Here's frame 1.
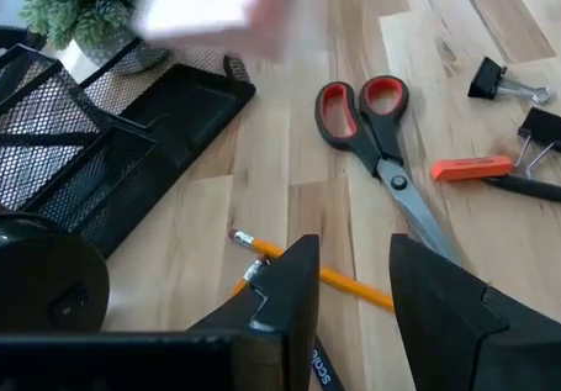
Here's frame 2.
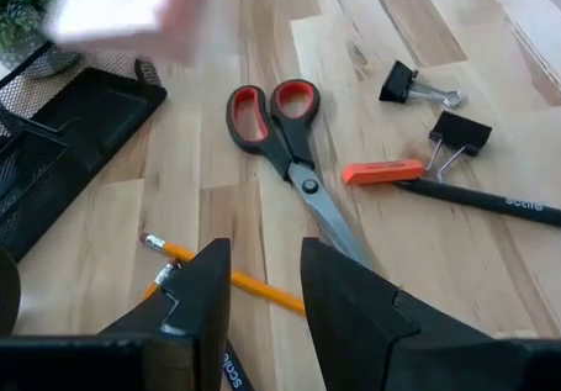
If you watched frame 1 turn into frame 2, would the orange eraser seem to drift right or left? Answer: left
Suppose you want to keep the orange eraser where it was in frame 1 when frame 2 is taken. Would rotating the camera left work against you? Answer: no
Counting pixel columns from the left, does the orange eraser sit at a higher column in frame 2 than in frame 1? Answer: no
